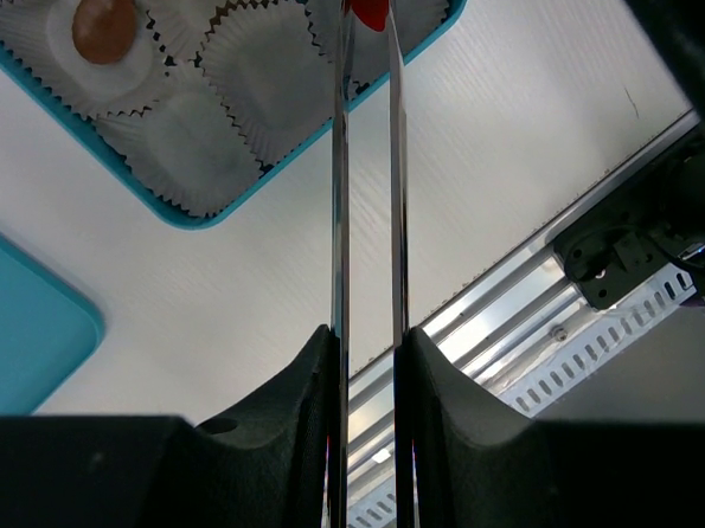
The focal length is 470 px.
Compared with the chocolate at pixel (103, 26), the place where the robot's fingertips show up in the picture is lower.
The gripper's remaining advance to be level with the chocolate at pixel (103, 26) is 15.4 cm.
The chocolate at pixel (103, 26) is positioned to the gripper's left.
